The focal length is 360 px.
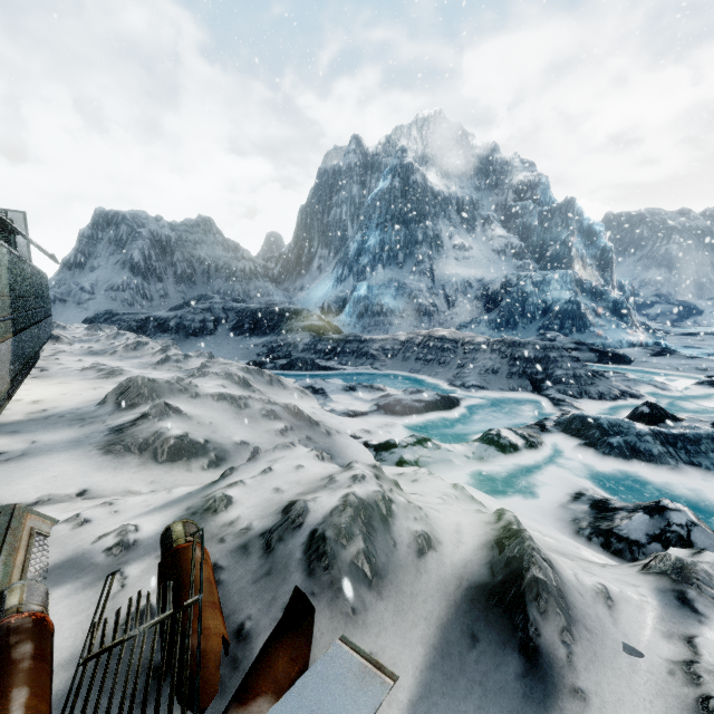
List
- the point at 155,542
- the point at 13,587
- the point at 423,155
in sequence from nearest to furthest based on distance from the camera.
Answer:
the point at 13,587
the point at 155,542
the point at 423,155

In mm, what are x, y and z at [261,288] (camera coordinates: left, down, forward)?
(9711, -6985, 36344)

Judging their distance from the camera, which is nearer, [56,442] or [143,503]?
[143,503]

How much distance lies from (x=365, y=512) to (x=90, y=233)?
41156mm

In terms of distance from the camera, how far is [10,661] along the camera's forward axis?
154cm

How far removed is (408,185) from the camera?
37.4 meters

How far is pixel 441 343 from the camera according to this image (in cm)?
1523

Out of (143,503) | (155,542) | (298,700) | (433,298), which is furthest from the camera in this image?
(433,298)

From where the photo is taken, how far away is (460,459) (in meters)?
6.27

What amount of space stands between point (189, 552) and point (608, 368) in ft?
62.0

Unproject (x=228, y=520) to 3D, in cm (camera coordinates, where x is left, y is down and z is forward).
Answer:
(99, 126, 275)

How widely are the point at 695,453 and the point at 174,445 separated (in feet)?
28.0

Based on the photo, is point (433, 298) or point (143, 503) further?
point (433, 298)

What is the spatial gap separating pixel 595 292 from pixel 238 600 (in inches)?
1196

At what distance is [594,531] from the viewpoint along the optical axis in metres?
4.19

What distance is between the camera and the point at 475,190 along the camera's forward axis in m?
46.5

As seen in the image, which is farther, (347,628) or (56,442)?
(56,442)

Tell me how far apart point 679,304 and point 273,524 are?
79555mm

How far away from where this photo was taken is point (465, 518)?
9.89 feet

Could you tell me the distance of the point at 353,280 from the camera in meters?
36.8

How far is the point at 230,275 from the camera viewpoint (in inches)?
1378

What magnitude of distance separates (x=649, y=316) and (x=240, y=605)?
76.9 m

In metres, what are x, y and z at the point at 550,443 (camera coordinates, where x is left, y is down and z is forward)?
(-4.00, 1.79, 7.38)
